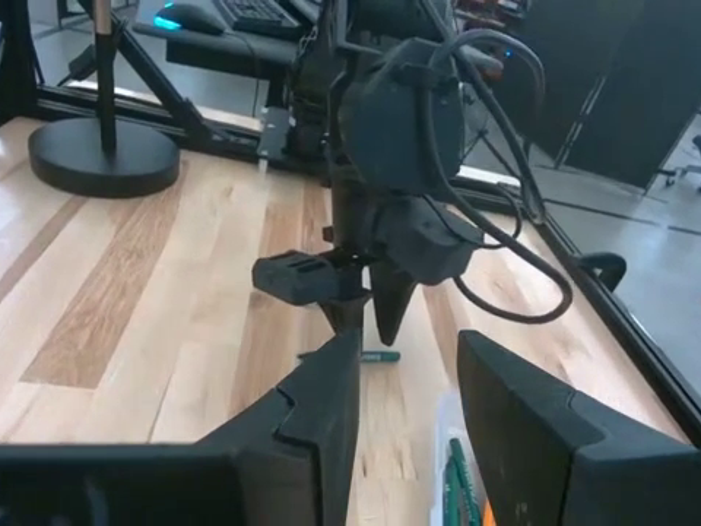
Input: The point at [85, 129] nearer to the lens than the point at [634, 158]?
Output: yes
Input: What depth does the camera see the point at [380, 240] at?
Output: approx. 327 millimetres
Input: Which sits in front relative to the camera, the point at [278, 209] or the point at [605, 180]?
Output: the point at [278, 209]
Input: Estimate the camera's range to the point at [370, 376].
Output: approx. 387 millimetres
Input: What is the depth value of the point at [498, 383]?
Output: approx. 79 millimetres
